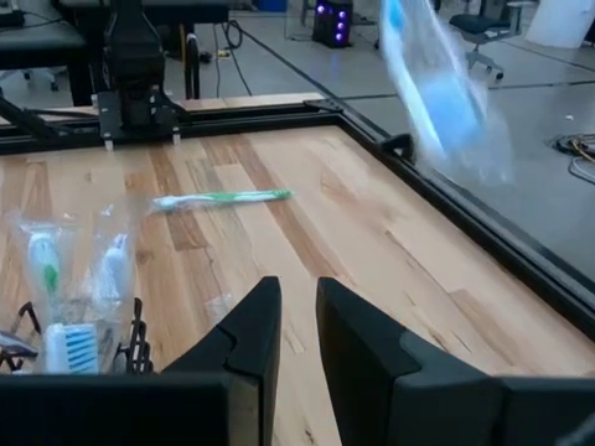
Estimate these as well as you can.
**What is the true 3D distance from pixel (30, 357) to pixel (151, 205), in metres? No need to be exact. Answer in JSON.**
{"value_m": 0.32}

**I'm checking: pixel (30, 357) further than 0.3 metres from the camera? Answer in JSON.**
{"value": false}

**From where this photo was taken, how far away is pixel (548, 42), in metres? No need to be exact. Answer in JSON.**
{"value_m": 4.99}

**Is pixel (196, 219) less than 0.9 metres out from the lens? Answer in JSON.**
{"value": true}

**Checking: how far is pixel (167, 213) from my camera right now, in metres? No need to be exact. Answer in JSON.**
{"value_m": 0.50}

